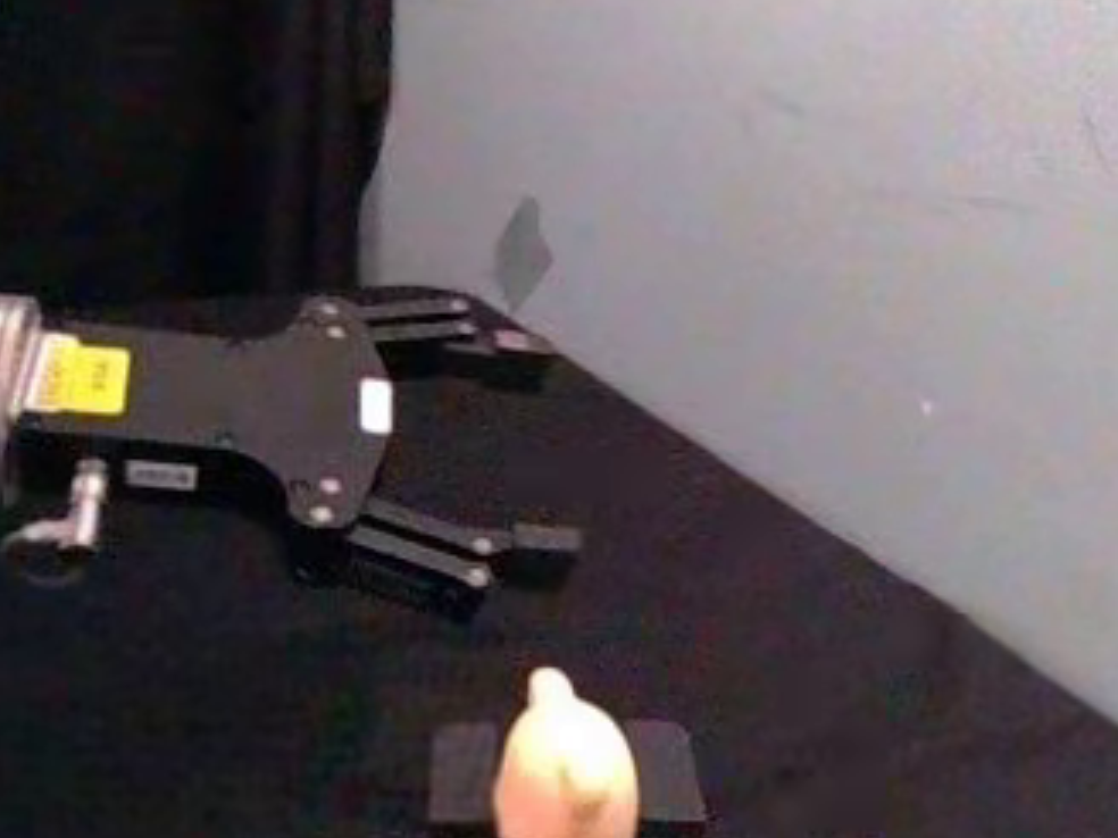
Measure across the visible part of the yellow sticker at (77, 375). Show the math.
Actual span ~ 2.3 cm
Edges: (34, 371), (126, 380)
Span in pixels = sqrt((126 - 34)**2 + (380 - 371)**2) = 92 px
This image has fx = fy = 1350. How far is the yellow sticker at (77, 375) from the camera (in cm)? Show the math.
Depth = focal length * actual span / span in pixels = 1350 * 2.3 / 92 = 33.7 cm
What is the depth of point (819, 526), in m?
0.619
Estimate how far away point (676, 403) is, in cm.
71.9
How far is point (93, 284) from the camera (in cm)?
95.3
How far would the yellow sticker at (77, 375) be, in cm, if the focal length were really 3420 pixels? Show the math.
Depth = focal length * actual span / span in pixels = 3420 * 2.3 / 92 = 85.5 cm
